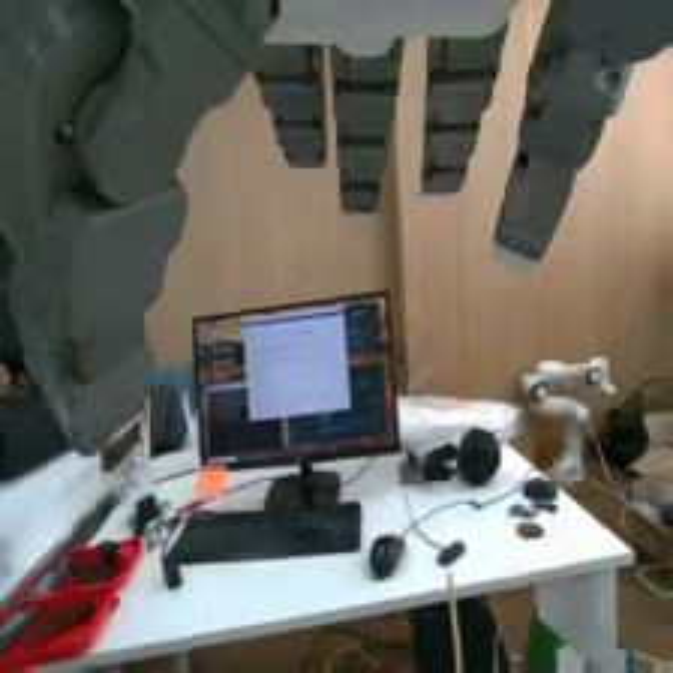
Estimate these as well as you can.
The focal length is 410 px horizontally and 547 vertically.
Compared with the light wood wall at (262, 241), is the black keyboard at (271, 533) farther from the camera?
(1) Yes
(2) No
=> 2
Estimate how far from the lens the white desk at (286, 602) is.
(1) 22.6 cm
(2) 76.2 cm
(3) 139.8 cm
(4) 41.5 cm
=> 2
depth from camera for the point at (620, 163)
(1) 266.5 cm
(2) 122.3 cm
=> 1
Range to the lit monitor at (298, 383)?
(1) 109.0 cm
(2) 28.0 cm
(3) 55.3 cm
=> 1
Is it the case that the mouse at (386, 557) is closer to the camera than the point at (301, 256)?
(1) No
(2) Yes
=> 2
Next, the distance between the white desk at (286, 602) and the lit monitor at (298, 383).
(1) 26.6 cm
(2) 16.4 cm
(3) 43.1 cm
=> 3
